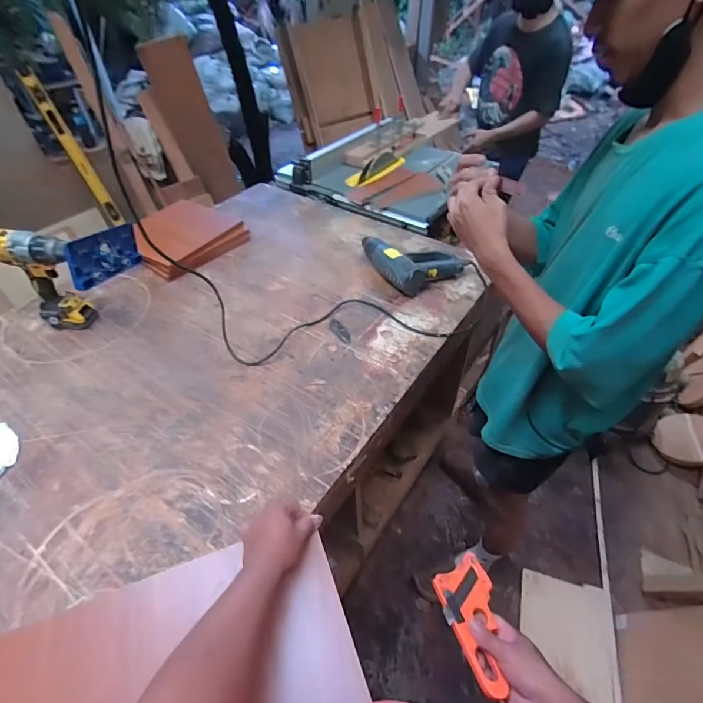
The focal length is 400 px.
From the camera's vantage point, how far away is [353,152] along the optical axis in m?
1.59

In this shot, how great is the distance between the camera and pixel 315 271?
113.8 cm

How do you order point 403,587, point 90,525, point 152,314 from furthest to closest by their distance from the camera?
point 403,587 → point 152,314 → point 90,525

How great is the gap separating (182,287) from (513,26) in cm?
183.1

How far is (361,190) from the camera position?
1.45 meters

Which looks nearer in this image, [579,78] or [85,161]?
[579,78]

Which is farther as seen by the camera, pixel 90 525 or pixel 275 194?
pixel 275 194

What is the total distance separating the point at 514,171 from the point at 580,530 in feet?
5.43

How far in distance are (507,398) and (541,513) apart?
938 mm

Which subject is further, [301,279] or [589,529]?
[589,529]

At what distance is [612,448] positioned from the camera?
1590mm

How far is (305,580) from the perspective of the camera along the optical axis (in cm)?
55.5

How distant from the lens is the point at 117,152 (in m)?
1.89

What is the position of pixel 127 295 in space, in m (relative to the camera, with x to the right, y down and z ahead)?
(-0.598, -0.149, 1.065)

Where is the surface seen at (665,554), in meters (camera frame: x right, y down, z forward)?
(1.115, 0.721, 1.418)

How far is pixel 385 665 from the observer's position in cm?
118.6

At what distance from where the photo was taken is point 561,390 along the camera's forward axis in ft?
2.30

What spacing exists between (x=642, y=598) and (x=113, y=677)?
5.107 ft

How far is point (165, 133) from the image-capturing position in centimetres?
203.2

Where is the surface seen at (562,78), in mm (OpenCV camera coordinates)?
(875, -1134, 1654)

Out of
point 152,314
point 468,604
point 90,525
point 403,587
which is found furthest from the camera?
point 403,587

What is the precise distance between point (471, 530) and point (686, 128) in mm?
1352

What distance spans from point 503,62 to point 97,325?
6.353 ft
